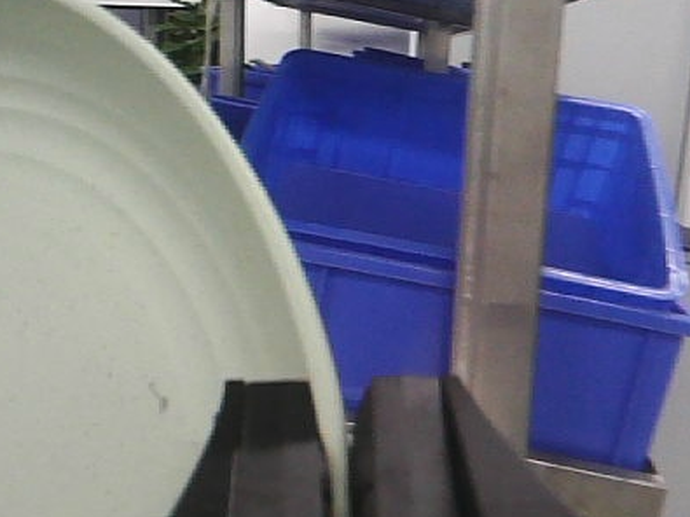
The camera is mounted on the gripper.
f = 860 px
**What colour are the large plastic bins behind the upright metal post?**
The bins are blue.

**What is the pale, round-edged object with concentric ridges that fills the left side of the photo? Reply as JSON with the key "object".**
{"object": "plate"}

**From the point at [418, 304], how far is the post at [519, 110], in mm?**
~201 mm

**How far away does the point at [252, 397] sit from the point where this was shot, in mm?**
~112 mm

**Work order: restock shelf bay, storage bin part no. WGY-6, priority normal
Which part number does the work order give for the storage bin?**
WGY-6

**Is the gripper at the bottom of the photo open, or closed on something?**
Closed on something

